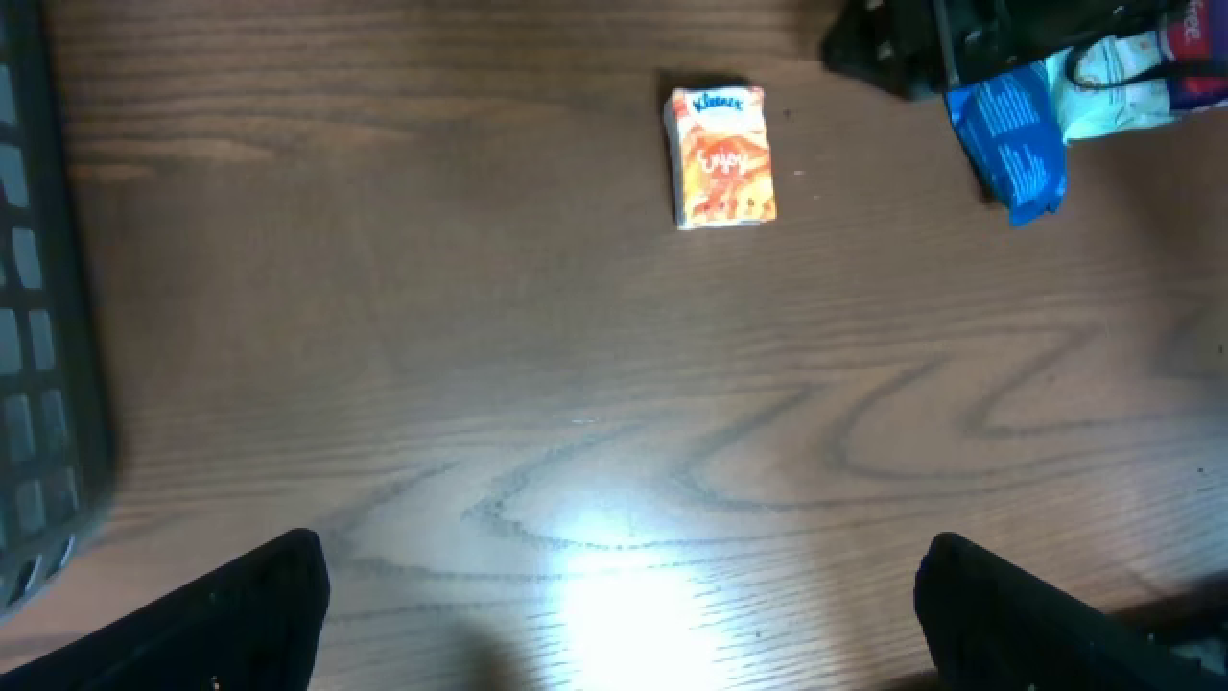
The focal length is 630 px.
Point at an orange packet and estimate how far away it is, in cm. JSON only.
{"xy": [714, 116], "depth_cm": 33.8}
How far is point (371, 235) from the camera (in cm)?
33.9
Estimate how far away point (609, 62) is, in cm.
35.6
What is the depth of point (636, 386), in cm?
36.5
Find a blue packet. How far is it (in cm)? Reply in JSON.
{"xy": [1004, 121], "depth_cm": 37.0}
